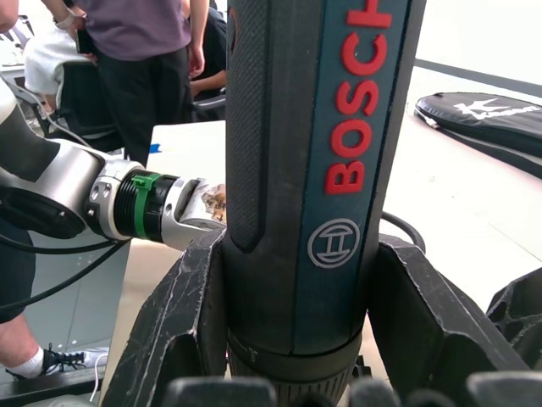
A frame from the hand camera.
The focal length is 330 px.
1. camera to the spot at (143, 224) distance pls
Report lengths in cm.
25.4 cm
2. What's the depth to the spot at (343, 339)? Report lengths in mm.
80 mm
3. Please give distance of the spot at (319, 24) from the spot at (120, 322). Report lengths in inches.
11.1 in
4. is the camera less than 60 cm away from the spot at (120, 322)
yes
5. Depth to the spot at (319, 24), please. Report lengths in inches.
2.1 in
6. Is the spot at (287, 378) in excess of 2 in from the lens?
yes
